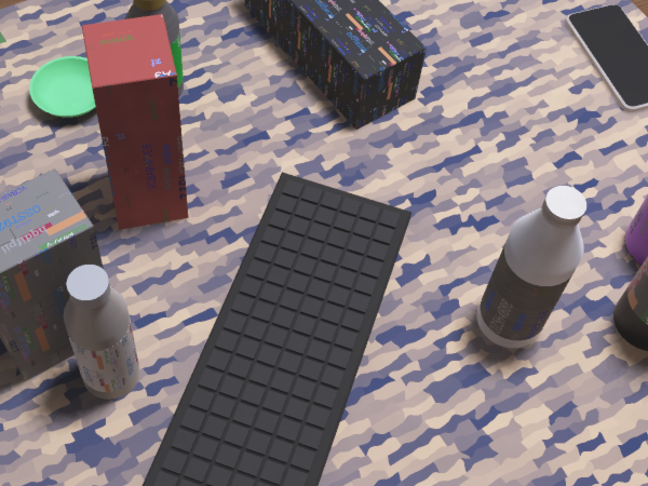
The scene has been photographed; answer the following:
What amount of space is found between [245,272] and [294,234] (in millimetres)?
59

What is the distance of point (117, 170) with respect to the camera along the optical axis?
83.8 centimetres

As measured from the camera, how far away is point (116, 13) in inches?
41.77

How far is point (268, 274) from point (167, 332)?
0.10 metres

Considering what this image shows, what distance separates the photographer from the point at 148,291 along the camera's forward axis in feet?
2.90

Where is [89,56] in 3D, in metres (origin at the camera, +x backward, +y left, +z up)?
(-0.762, 0.183, 0.145)

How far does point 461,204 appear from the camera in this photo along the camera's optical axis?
37.70 inches

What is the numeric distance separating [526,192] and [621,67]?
199 millimetres

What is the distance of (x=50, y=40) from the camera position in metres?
1.03

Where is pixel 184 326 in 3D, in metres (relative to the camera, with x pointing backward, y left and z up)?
(-0.866, 0.123, -0.074)

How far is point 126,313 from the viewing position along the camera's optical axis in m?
0.75

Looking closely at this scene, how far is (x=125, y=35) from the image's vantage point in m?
0.78

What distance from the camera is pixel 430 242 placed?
932mm

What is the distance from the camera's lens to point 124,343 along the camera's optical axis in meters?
0.76

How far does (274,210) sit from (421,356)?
0.19 m

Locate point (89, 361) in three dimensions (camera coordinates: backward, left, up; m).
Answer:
(-0.765, 0.183, -0.092)
